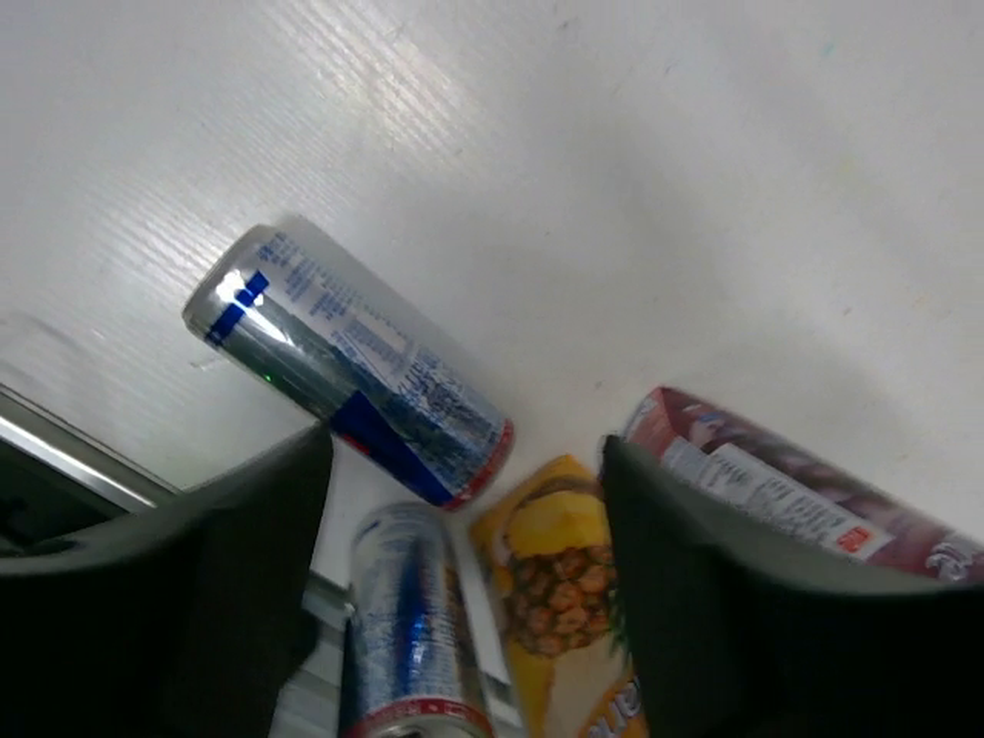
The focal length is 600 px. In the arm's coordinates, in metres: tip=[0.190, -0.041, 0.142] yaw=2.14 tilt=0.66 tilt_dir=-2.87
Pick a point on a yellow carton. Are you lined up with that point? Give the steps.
Yellow carton: at (541, 541)
Where the gripper would land, going straight down: (421, 354)
Gap right in the picture ≈ 0.046 m
Gap up in the picture ≈ -0.077 m
Picture right, in the arm's axes = (cos(yaw), sin(yaw)) = (cos(2.14), sin(2.14)) = (-0.539, 0.842)
Picture up, in the arm's axes = (-sin(yaw), cos(yaw)) = (-0.842, -0.539)
Move = gap right × picture right + gap up × picture up = 0.046 × (-0.539, 0.842) + (-0.077) × (-0.842, -0.539) = (0.040, 0.080) m
New position = tip + move = (0.190, -0.041) + (0.040, 0.080) = (0.230, 0.039) m
Length of the move = √(0.040² + 0.080²) = 0.089 m
Lined up (within 0.02 m)? 0.089 ≥ 0.02, so no
